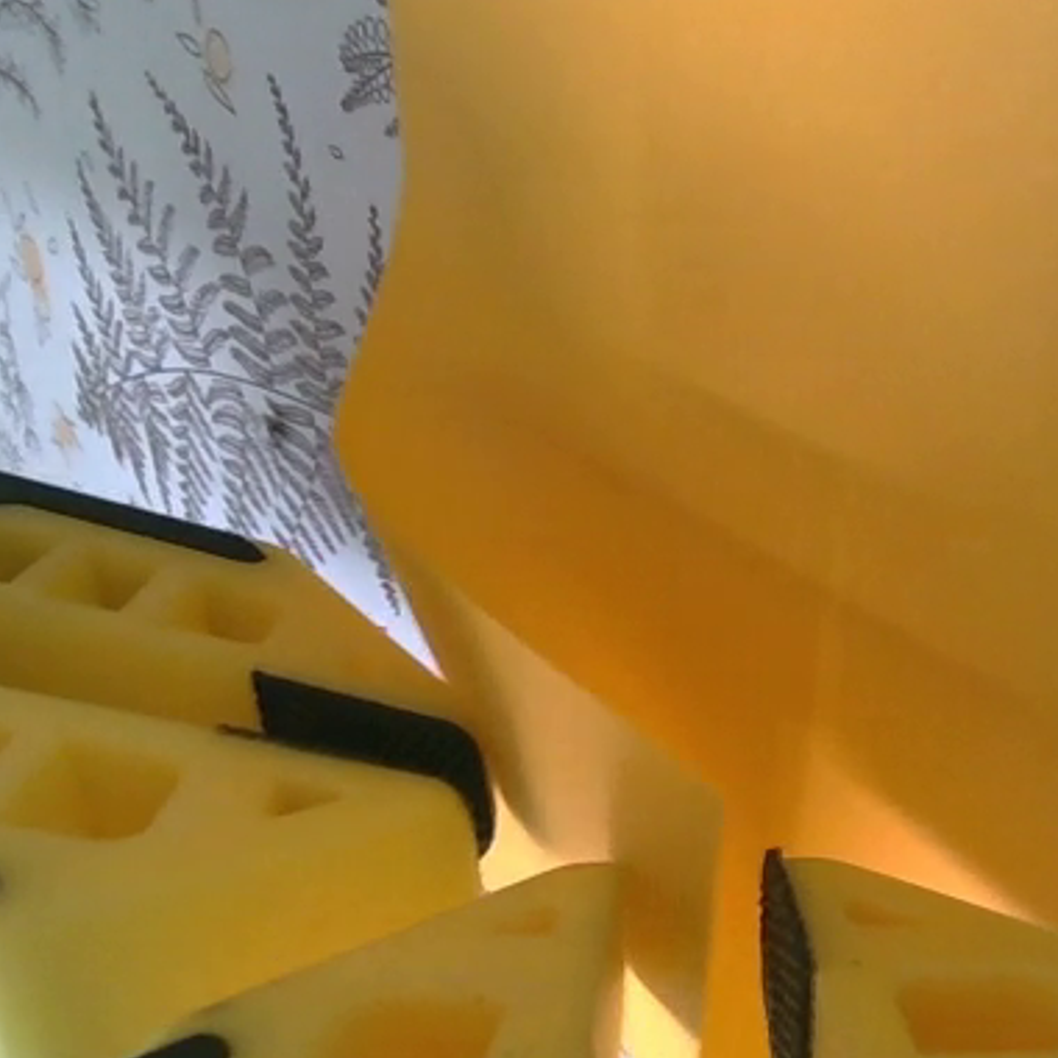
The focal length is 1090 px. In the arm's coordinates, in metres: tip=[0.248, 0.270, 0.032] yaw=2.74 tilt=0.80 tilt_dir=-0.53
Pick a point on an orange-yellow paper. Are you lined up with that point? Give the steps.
Orange-yellow paper: at (750, 424)
Going straight down, the gripper lands at: (701, 906)
Gap right in the picture ≈ -0.012 m (as if seen from straight overhead; perspective puts the point's pixel right of the landing spot)
Gap up in the picture ≈ 0.037 m
Picture right, in the arm's axes = (cos(yaw), sin(yaw)) = (cos(2.74), sin(2.74)) = (-0.920, 0.391)
Picture up, in the arm's axes = (-sin(yaw), cos(yaw)) = (-0.391, -0.920)
Move = gap right * picture right + gap up * picture up = -0.012 * (-0.920, 0.391) + 0.037 * (-0.391, -0.920) = (-0.003, -0.039) m
New position = tip + move = (0.248, 0.270) + (-0.003, -0.039) = (0.245, 0.231) m
Length of the move = sqrt((-0.003)^2 + (-0.039)^2) = 0.039 m
Lined up (within 0.02 m)? 0.039 >= 0.02, so no
